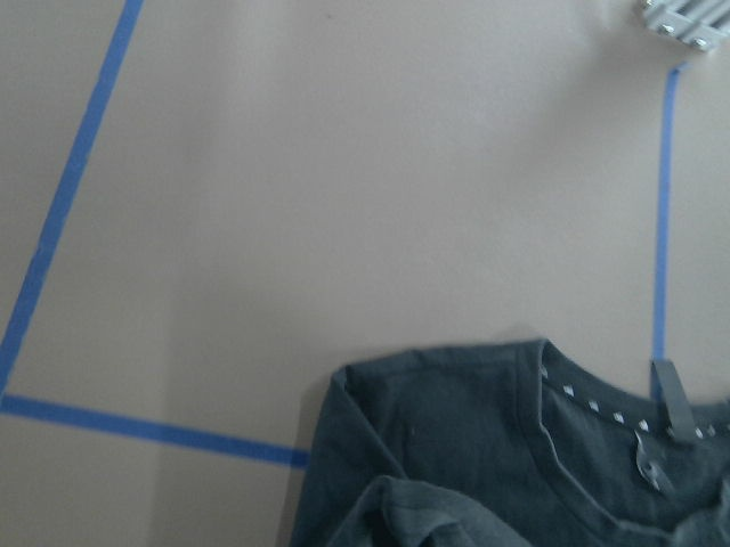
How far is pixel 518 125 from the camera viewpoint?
0.387m

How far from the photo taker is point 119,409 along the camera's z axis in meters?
0.285

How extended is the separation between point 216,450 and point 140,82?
0.738 ft

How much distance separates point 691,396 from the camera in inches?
14.84

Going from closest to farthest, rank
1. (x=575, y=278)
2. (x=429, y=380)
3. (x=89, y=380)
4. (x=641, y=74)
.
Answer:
1. (x=89, y=380)
2. (x=429, y=380)
3. (x=575, y=278)
4. (x=641, y=74)

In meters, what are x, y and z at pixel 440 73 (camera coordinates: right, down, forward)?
(0.054, -0.146, 0.380)

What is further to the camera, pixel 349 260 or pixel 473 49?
pixel 473 49

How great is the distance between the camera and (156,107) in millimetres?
325

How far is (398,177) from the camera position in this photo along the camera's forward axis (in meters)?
0.355

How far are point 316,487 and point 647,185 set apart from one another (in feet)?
1.068

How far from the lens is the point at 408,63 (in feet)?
1.232

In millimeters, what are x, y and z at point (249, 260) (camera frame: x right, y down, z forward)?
(-70, -10, 320)

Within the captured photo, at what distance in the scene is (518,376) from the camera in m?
0.340

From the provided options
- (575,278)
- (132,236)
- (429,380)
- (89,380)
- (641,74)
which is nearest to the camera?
(89,380)

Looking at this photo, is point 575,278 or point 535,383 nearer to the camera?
point 535,383

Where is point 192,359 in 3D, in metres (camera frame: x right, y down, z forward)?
(-0.098, 0.047, 0.300)

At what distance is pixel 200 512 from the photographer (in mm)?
285

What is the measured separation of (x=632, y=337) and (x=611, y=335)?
17 mm

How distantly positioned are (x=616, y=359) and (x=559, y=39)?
24.8cm

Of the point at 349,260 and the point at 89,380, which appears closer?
the point at 89,380

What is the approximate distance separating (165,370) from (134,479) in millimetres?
58

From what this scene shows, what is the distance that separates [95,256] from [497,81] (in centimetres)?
29.7

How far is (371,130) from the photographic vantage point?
0.357 m
